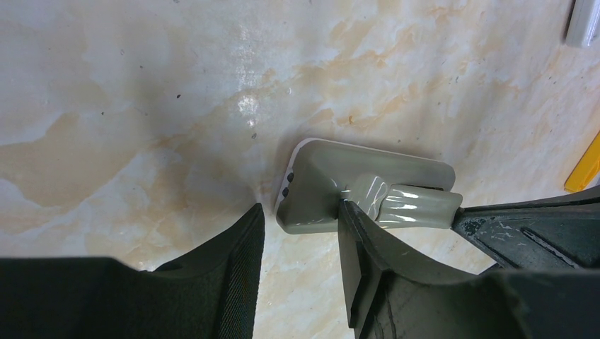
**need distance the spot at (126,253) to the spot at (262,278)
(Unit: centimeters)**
7.7 cm

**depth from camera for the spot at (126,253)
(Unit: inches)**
4.9 in

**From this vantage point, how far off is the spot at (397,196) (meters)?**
0.171 m

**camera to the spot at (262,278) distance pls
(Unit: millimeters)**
176 mm

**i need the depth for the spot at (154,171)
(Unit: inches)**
4.6 in

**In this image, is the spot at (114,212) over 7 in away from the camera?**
no

